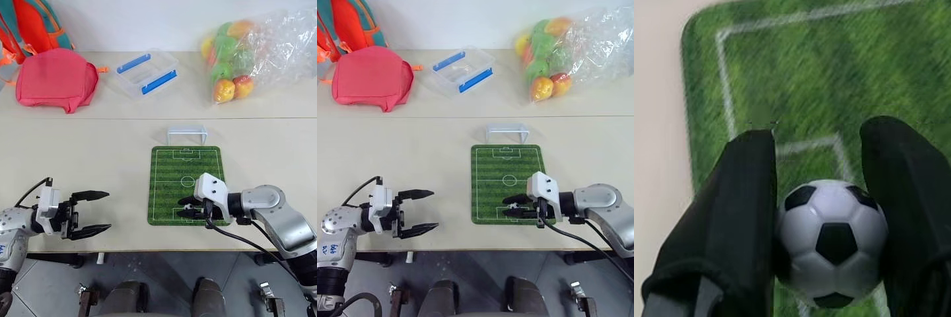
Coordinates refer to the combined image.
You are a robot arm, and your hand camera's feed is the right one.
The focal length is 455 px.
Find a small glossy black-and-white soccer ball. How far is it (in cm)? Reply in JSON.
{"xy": [832, 241], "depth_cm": 7.5}
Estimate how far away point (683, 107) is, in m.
0.15
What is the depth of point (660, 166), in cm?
13.6
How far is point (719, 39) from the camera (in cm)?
15.9
